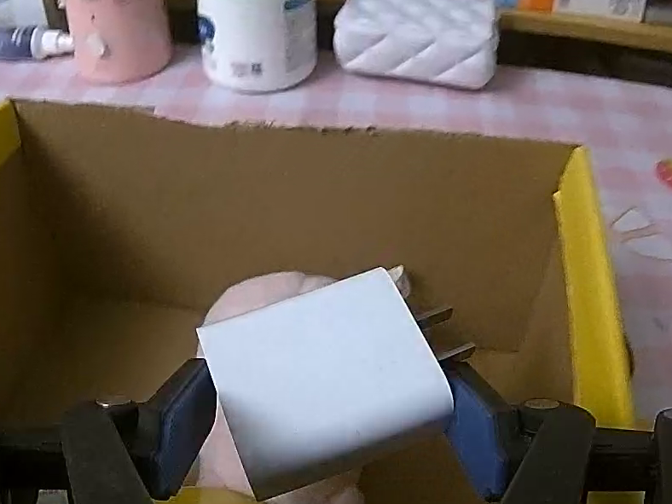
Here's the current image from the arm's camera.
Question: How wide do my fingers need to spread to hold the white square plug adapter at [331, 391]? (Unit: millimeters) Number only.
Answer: 44

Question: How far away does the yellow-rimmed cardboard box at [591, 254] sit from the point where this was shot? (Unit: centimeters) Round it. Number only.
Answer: 18

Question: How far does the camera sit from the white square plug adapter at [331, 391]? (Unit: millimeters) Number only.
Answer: 124

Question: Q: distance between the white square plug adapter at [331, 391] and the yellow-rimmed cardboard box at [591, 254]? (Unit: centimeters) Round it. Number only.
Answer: 10

